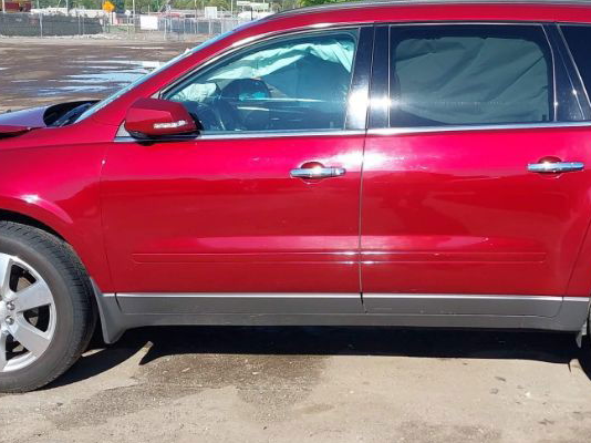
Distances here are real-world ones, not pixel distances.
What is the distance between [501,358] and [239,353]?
57.0 inches

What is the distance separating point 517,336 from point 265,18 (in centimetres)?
234

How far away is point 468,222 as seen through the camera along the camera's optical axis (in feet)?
13.6

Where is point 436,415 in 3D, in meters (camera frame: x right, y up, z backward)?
(0.66, -0.91, -4.27)

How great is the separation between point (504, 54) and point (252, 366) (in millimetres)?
2093

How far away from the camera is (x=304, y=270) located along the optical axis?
4311mm

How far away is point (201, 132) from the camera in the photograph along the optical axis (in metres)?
4.39

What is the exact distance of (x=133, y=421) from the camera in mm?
4340

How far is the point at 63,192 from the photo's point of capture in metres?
4.41

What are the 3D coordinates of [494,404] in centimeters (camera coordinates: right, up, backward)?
(96, -88, -437)

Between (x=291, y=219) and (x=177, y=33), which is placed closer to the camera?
(x=291, y=219)

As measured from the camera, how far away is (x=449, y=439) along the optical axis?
4.04 meters

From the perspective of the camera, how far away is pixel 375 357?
197 inches

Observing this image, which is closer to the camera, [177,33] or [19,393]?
[19,393]

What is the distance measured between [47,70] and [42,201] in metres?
26.8

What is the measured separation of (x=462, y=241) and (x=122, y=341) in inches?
88.7

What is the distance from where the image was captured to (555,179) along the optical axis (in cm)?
403

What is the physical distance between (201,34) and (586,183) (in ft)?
248

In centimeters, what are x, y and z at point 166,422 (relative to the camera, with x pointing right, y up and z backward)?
(-59, -93, -431)

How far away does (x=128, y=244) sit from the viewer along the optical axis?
442 cm

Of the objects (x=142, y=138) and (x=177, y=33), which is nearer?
(x=142, y=138)
